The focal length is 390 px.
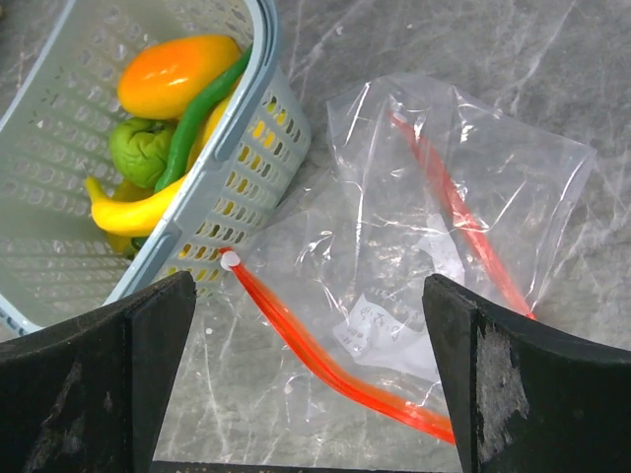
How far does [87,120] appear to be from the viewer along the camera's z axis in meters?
0.359

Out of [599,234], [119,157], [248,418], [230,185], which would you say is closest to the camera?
[230,185]

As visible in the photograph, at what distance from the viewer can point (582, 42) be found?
0.354 m

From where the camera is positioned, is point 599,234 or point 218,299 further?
point 218,299

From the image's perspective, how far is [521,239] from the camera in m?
0.344

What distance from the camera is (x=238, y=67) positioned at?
0.299 meters

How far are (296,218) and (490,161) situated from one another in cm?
19.6

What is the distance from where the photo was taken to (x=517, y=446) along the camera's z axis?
80 mm

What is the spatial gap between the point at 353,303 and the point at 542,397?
0.308 meters

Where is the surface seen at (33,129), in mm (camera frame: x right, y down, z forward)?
(-248, -89, 328)

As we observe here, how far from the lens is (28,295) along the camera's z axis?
0.293m

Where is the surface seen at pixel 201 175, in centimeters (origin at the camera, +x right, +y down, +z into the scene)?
(-7.9, -3.8, 25.3)

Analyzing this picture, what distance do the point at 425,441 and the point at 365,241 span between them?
7.41 inches

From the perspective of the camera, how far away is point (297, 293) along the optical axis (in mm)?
394

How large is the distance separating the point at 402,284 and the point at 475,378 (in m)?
0.265

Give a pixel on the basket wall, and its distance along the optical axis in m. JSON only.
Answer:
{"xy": [247, 177], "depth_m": 0.321}

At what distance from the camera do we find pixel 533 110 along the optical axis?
357mm

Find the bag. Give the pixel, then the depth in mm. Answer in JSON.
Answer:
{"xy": [493, 168], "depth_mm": 359}

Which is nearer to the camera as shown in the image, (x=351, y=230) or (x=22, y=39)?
(x=351, y=230)
